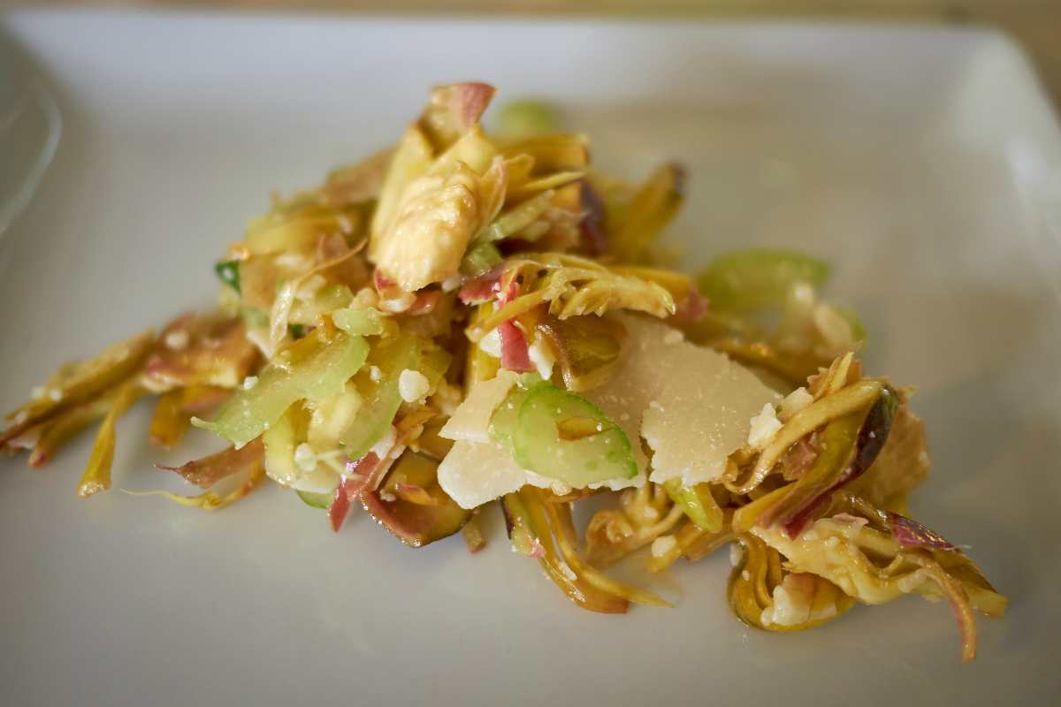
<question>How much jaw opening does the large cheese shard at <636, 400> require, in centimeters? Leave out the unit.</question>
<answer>2.5</answer>
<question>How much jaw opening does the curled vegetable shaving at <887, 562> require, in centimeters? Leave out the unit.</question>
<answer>1.2</answer>
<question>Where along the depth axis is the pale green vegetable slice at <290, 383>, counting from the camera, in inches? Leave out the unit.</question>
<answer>7.8</answer>
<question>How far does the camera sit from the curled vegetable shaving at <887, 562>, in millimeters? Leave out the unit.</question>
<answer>190</answer>
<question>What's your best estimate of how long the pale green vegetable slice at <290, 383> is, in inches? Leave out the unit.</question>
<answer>1.0</answer>
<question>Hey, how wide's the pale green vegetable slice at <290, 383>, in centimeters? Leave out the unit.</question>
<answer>0.7</answer>
